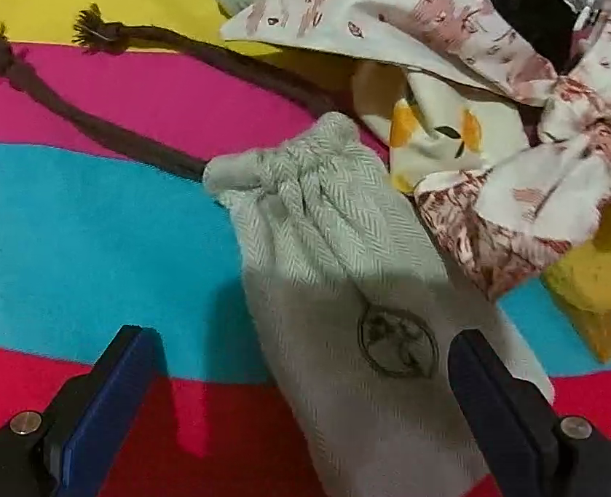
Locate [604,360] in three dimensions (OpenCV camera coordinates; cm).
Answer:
(13.6, 5.4, 16.7)

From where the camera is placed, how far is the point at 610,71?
0.121m

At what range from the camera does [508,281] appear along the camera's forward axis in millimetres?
114

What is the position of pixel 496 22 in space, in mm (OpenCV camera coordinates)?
(61, -69, 119)

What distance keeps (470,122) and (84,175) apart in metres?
0.124

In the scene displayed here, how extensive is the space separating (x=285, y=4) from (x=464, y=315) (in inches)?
4.33

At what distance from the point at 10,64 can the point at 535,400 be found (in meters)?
0.184

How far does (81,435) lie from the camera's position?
71 mm

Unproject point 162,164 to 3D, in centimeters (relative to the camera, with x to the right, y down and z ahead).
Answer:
(-4.5, -2.6, 13.3)

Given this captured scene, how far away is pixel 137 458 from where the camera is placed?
0.112 metres

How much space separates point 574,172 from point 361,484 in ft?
0.362

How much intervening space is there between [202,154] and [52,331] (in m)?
0.072

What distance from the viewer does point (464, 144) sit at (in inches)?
5.20

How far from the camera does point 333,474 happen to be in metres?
0.109

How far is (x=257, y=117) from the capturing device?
147 mm

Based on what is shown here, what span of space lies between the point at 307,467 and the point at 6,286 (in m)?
0.104

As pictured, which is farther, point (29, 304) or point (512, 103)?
point (512, 103)

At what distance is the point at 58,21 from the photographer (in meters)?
0.133

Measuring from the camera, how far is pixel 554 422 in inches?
2.95

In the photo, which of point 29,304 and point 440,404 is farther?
point 440,404
